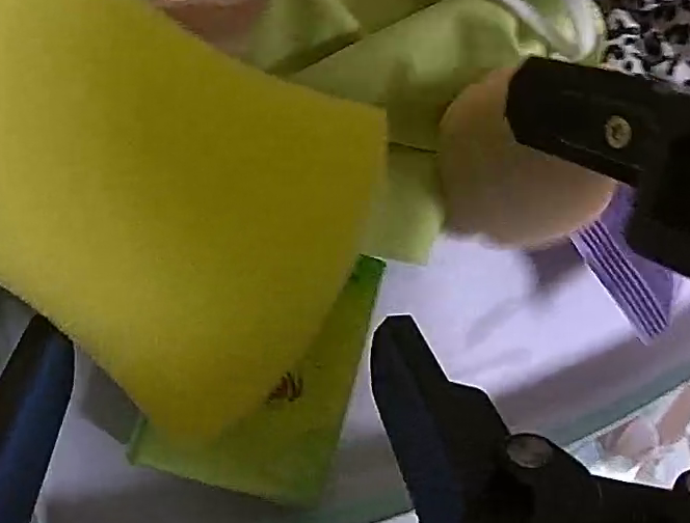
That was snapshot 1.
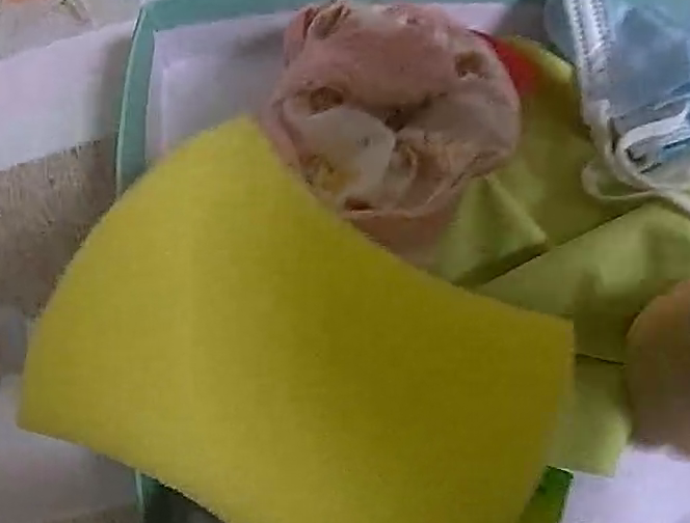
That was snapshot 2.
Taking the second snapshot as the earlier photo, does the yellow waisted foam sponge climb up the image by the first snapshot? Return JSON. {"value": "yes"}
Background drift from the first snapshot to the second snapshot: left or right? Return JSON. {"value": "right"}
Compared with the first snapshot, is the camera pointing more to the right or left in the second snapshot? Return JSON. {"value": "left"}
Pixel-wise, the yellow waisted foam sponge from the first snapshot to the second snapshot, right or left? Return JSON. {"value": "right"}
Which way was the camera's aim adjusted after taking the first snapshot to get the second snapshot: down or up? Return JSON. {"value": "up"}
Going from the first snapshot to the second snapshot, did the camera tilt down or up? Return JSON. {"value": "up"}
